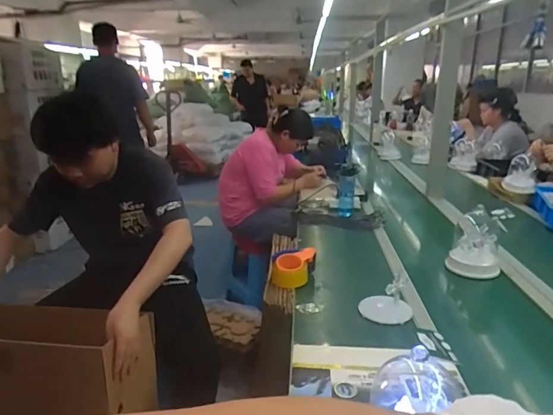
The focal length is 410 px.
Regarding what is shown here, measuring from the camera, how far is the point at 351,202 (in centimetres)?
183.9

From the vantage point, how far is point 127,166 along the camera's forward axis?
1272 mm

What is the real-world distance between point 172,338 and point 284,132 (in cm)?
113.3

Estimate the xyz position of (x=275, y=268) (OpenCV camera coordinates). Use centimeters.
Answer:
(-0.3, 17.6, 119.5)

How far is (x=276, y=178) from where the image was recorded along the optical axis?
2236 millimetres

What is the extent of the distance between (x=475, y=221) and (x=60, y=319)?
4.102 feet

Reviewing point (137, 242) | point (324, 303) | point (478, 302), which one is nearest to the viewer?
point (324, 303)

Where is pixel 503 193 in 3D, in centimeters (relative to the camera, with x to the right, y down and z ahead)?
(115.5, -7.1, 210.3)

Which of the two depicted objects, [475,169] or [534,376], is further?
[475,169]

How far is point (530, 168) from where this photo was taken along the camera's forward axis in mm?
2058

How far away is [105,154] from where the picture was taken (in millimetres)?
1247

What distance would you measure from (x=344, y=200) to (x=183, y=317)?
2.760 ft

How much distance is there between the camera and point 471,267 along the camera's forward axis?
127.3 centimetres

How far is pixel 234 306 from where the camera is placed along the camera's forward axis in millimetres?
1922

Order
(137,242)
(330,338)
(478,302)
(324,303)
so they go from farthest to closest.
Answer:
(137,242) → (478,302) → (324,303) → (330,338)

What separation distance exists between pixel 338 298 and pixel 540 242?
116.0 cm

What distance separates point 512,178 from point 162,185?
69.64 inches

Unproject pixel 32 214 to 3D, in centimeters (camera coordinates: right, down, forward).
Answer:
(-83.8, 2.6, 141.8)

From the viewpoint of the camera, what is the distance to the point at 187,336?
5.125 ft

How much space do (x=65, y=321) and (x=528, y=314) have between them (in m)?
1.321

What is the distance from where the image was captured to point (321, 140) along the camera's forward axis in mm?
2895

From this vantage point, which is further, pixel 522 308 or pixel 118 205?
pixel 118 205

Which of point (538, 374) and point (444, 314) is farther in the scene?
point (444, 314)
